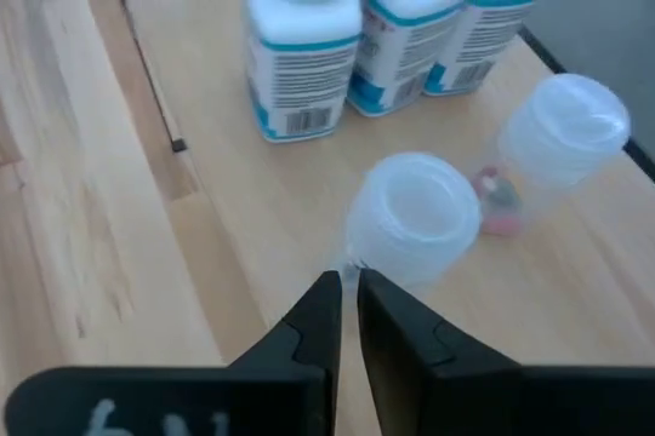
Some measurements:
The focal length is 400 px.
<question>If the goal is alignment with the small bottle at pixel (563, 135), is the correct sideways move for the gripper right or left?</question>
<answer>right</answer>
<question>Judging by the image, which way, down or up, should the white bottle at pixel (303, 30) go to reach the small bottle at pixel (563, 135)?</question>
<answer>down</answer>
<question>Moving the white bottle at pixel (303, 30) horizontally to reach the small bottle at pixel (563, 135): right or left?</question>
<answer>right</answer>
